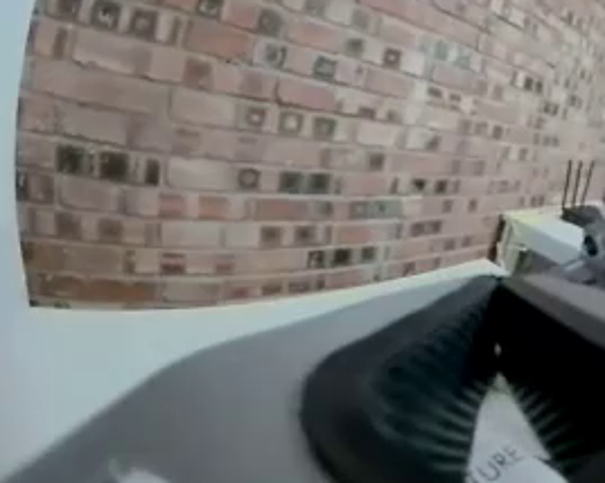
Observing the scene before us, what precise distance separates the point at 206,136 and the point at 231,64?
136 mm

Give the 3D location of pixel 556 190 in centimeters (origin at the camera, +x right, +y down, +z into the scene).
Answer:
(96.0, -13.8, 108.1)

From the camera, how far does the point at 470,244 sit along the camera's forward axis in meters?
1.015

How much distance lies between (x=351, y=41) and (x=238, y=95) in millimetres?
249

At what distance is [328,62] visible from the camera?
0.637m

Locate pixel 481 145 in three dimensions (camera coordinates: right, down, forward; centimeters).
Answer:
(49.3, -25.4, 85.3)

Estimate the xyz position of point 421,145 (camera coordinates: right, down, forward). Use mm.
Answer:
(278, -227, 789)

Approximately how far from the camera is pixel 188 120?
0.630m

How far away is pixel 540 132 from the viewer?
91.1 cm

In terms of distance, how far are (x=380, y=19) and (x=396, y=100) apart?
190mm

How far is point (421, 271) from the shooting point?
982mm

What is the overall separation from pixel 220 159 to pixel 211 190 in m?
0.063

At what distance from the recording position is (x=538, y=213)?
1.030 m

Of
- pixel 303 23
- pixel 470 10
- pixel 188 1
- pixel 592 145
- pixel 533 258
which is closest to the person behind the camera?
pixel 188 1

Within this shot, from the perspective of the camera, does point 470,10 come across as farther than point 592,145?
No

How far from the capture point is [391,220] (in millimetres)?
864

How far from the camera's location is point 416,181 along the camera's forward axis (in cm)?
83.6

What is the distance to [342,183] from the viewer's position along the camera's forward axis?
77.4 centimetres

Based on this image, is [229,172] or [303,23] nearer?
[303,23]

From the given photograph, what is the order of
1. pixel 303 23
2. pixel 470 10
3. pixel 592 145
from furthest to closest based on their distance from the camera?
1. pixel 592 145
2. pixel 470 10
3. pixel 303 23

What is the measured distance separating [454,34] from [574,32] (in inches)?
23.91

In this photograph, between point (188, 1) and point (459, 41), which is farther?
point (459, 41)

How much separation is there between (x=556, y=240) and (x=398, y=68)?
0.703 meters
